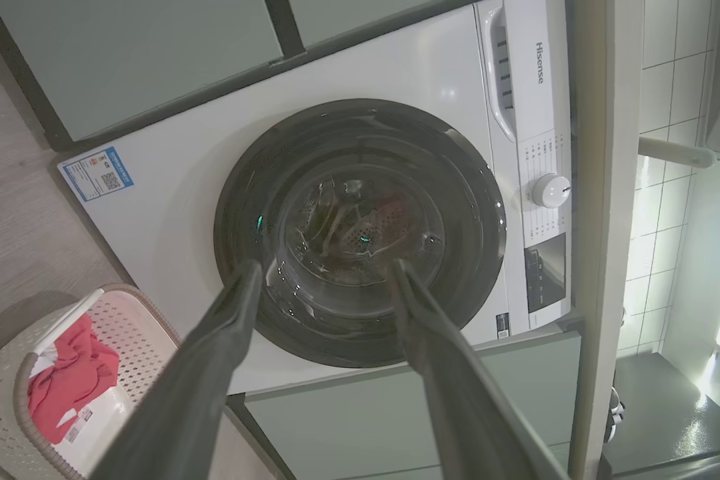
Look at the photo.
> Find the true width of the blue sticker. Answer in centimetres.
about 6.8 cm
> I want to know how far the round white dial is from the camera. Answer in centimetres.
about 52.4 cm
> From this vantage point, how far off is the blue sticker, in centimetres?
about 55.3 cm
